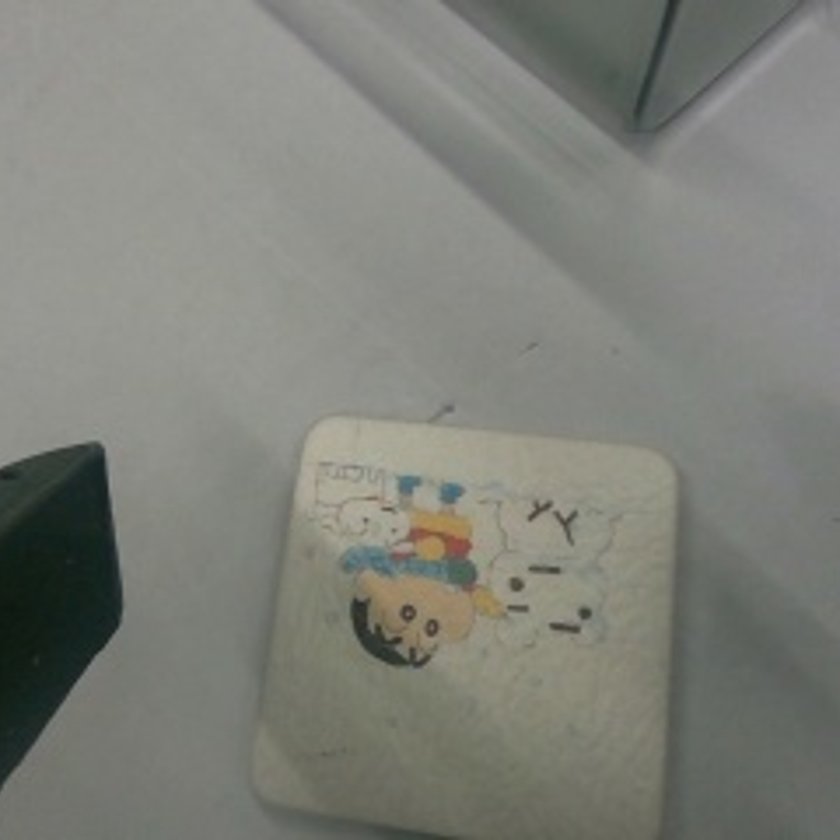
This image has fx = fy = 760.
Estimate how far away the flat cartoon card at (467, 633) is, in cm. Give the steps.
True size ≈ 6.0 cm
Endpoints: (274, 613), (670, 655)
Size in the image = √((670 − 274)² + (655 − 613)²) = 398 px
Depth = focal length × true size / size in the image = 760 × 6.0 / 398 = 11.5 cm
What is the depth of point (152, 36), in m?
0.154
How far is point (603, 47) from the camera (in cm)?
11.6
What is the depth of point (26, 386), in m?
0.136
